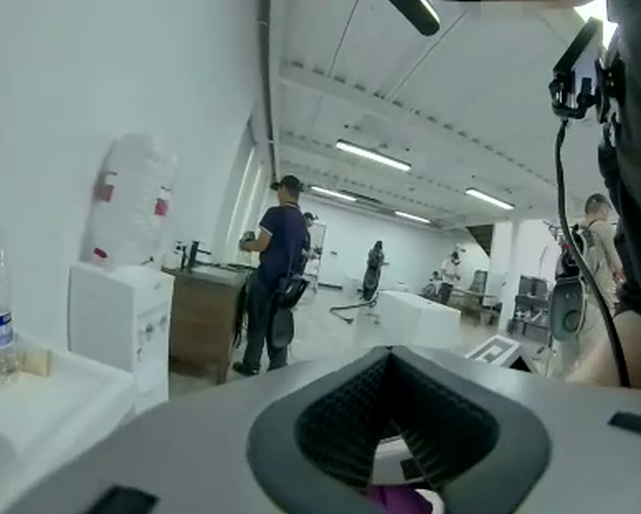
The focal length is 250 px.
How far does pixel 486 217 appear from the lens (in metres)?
4.120

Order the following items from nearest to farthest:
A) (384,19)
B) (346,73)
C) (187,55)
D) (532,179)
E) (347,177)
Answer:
1. (187,55)
2. (384,19)
3. (346,73)
4. (532,179)
5. (347,177)

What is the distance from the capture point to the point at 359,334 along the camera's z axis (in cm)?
336.3

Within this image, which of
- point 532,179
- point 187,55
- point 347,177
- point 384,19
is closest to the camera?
point 187,55

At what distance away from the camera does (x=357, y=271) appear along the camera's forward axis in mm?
4963

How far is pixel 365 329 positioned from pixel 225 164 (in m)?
2.804

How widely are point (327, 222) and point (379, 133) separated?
2.153 metres

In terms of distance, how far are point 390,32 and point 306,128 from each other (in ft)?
7.466

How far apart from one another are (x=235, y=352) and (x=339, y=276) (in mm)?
3009

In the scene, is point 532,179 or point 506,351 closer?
point 506,351

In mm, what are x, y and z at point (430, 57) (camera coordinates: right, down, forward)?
(851, -1725, 1593)

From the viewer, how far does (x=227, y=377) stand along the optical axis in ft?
5.832

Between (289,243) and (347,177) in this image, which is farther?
(347,177)

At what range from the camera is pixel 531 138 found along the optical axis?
2048mm

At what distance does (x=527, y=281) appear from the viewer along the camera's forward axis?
3.853 metres

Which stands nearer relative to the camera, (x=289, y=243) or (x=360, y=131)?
(x=289, y=243)

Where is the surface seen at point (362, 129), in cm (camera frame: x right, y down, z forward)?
(53.0, -179.0, 320.7)

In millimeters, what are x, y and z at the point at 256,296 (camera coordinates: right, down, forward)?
(-444, 276, 1789)

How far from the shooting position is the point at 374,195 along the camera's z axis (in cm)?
471.1

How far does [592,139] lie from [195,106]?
12.345ft

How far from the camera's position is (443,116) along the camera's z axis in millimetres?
2359

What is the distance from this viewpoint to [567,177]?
2.475 metres

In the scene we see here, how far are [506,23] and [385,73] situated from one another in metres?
1.222
